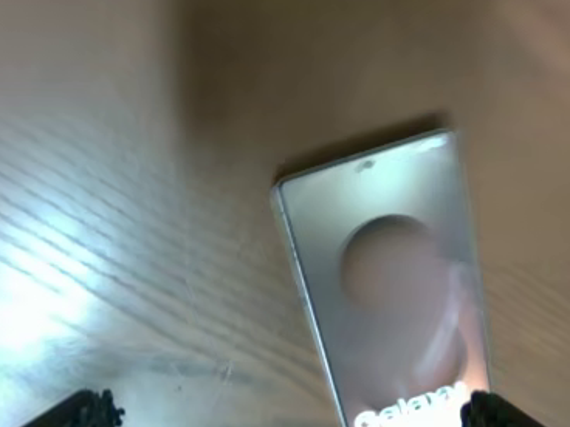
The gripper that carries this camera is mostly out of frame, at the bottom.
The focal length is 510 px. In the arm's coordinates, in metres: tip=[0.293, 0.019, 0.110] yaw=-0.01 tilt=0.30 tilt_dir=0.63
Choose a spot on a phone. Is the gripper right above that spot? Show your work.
Phone: pixel (372, 209)
Where the gripper would land: (216, 246)
Offset right in the image: about 0.063 m
Offset up in the image: about 0.016 m
Image right, in the arm's axes = (cos(yaw), sin(yaw)) = (cos(-0.01), sin(-0.01)) = (1.000, -0.010)
Image up, in the arm's axes = (-sin(yaw), cos(yaw)) = (0.010, 1.000)
Move = offset right * image right + offset up * image up = 0.063 * (1.000, -0.010) + 0.016 * (0.010, 1.000) = (0.063, 0.015) m
New position = tip + move = (0.293, 0.019) + (0.063, 0.015) = (0.356, 0.034) m
Distance to move = sqrt(0.063^2 + 0.015^2) = 0.065 m
Lined up (within 0.02 m)? 0.065 >= 0.02, so no
